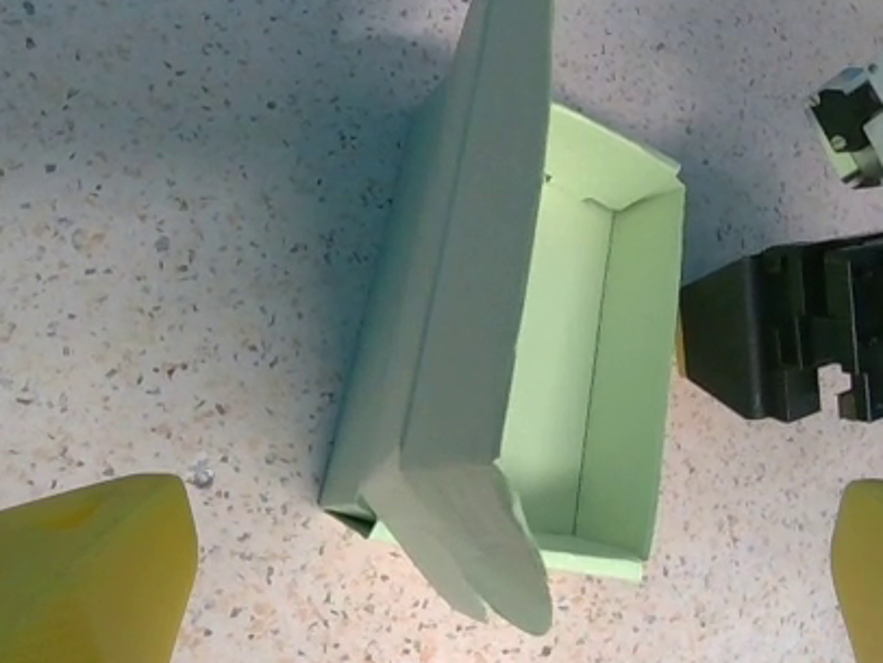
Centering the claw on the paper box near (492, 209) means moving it 0.4 cm to the left and 0.7 cm up.
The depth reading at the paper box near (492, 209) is 14.4 cm.
